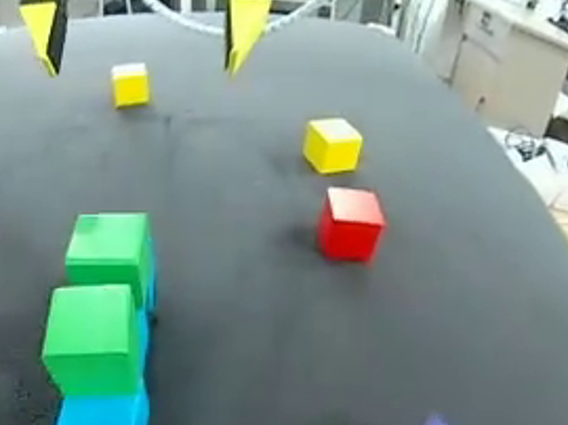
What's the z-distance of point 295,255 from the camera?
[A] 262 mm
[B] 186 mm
A

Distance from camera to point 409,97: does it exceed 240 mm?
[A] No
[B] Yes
B

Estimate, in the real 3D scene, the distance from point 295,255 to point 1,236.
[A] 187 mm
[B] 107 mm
A

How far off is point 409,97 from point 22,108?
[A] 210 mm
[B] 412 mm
B

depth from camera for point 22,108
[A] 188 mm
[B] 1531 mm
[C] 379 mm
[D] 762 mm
C

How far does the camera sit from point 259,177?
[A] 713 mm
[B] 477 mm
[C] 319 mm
C

